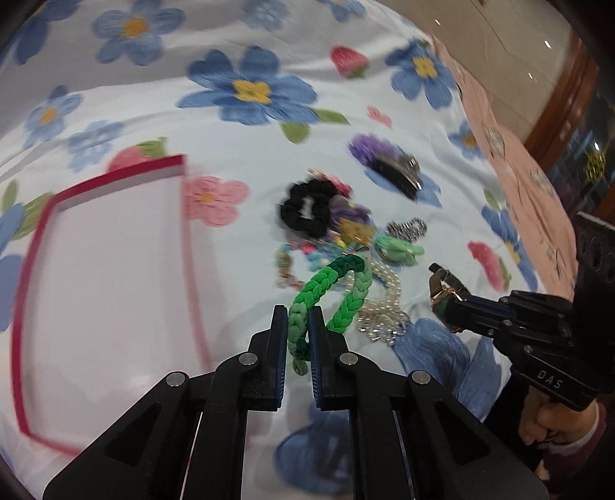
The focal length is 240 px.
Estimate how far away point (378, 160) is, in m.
0.336
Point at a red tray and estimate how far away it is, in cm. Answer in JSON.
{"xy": [104, 277], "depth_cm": 16.8}
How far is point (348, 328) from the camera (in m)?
0.185
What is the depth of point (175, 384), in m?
0.062
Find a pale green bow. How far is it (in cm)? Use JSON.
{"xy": [398, 250], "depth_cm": 23.2}
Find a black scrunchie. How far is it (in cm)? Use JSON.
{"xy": [308, 212], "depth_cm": 24.2}
